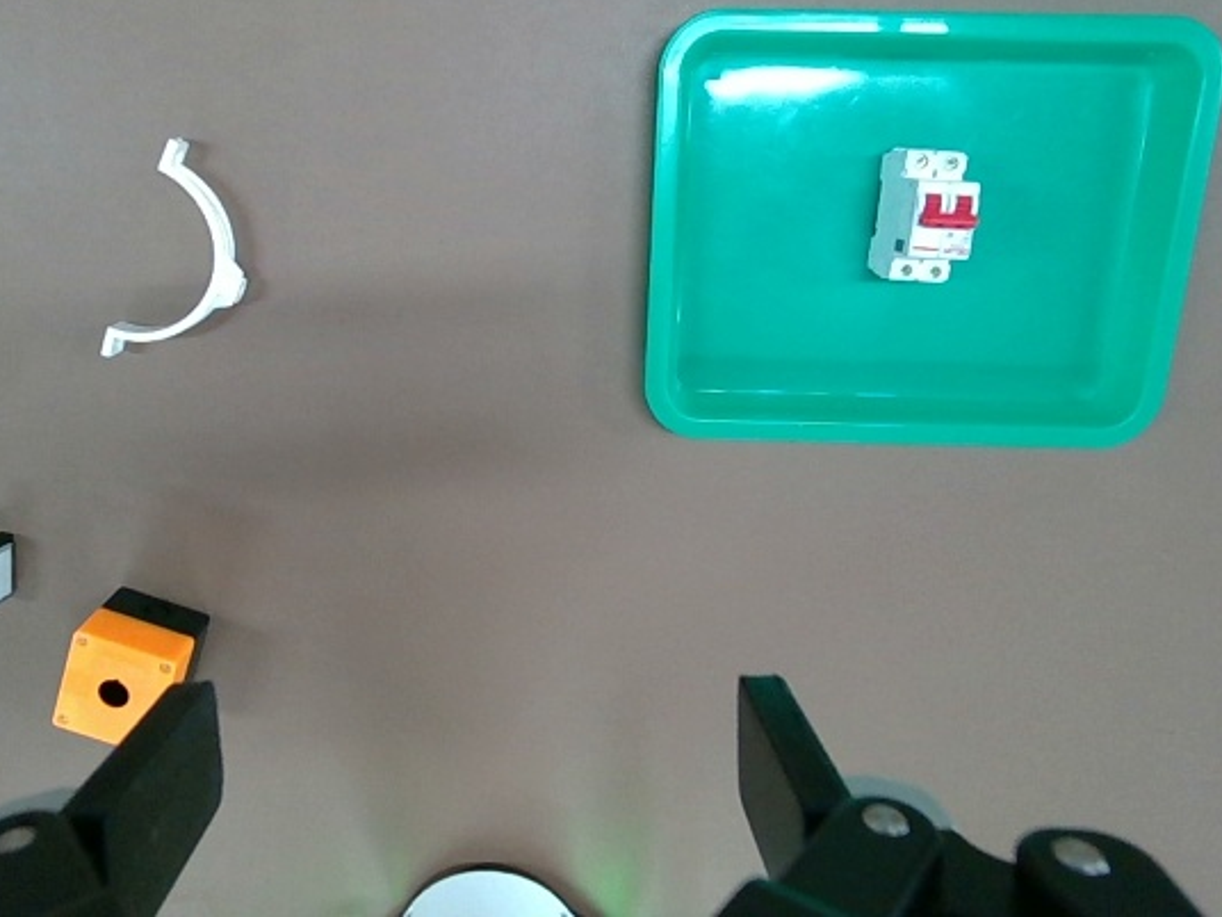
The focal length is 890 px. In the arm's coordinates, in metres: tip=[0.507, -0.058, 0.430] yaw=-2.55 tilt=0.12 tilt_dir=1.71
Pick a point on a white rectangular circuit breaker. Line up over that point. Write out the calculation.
White rectangular circuit breaker: pixel (926, 215)
Spot straight below the gripper: (548, 315)
Offset right in the picture ≈ 0.215 m
Offset up in the picture ≈ 0.067 m
Picture right, in the arm's axes = (cos(yaw), sin(yaw)) = (cos(-2.55), sin(-2.55)) = (-0.830, -0.558)
Picture up, in the arm's axes = (-sin(yaw), cos(yaw)) = (0.558, -0.830)
Move = offset right * picture right + offset up * picture up = 0.215 * (-0.830, -0.558) + 0.067 * (0.558, -0.830) = (-0.141, -0.176) m
Goal = tip + move = (0.507, -0.058) + (-0.141, -0.176) = (0.366, -0.234) m
Length of the move = sqrt((-0.141)^2 + (-0.176)^2) = 0.226 m
Lined up already (within 0.02 m)? 0.226 >= 0.02, so no
